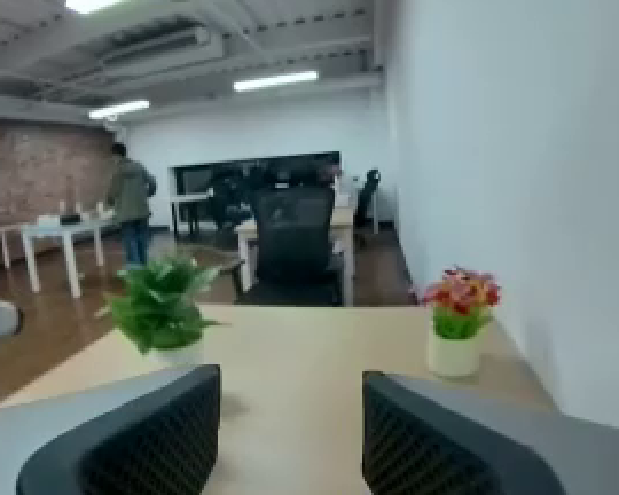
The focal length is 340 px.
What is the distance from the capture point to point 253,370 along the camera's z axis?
76.6cm

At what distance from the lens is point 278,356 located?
0.815 meters

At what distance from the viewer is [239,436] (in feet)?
1.845

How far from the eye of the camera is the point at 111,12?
3.082 meters

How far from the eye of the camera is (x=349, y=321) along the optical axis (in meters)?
0.946

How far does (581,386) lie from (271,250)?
1935 mm

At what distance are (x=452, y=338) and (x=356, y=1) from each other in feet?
16.455

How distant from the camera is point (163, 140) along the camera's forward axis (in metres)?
6.111

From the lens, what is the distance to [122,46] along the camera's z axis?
4469 millimetres

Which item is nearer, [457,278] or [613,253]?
[613,253]

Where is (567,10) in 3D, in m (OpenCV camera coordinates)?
(0.454, -0.392, 0.438)

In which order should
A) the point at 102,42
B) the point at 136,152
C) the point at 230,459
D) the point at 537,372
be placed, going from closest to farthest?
the point at 230,459
the point at 537,372
the point at 102,42
the point at 136,152

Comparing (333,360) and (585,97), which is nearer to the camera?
(585,97)

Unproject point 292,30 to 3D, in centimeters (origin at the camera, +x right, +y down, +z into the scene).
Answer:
(-25.2, -342.6, 485.3)

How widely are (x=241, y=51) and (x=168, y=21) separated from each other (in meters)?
1.377

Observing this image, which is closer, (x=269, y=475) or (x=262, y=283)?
(x=269, y=475)

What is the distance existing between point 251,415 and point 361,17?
5614 millimetres

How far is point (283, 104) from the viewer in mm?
5732

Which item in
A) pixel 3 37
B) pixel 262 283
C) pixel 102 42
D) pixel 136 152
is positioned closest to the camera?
pixel 262 283

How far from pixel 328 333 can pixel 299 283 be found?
4.456 feet

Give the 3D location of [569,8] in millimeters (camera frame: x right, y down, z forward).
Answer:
(452, -390, 429)

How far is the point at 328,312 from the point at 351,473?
1.830ft

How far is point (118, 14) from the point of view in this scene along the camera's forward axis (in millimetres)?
3082
